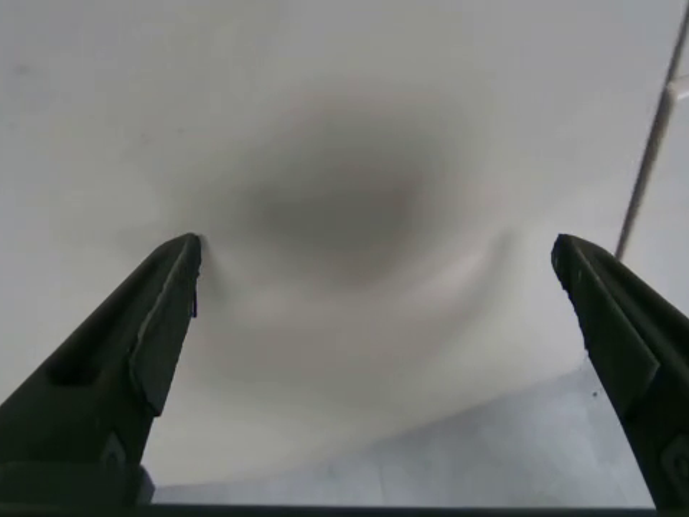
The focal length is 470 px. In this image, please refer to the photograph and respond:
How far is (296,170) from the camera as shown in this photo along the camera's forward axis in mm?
148

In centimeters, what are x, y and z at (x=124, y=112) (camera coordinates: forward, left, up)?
(11.7, 5.5, 3.7)

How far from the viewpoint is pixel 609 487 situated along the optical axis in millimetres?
551

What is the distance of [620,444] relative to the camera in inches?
22.15

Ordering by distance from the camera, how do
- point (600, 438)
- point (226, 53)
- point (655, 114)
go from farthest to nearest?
point (600, 438)
point (655, 114)
point (226, 53)

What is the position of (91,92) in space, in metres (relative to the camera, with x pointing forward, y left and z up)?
(0.111, 0.060, 0.039)

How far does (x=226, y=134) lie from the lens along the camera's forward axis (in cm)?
13.0

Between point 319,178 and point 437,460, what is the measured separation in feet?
1.916

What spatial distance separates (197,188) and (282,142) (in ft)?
0.099

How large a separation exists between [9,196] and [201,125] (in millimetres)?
58

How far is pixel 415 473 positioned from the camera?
0.641m

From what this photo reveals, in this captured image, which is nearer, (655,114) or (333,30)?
(333,30)

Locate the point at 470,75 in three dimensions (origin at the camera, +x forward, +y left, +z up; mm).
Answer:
(132, -35, 52)

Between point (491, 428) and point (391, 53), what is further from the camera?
point (491, 428)

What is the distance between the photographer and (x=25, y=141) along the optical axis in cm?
11.6

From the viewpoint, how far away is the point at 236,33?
0.352ft

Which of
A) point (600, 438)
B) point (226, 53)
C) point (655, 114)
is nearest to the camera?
point (226, 53)

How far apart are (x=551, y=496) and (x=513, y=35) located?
60.5cm

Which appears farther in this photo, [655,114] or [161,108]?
[655,114]

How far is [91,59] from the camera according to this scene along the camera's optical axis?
0.105 meters

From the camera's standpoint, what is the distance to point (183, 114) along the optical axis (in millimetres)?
122

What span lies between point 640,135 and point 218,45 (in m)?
0.151

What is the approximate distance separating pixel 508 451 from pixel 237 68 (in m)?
0.621
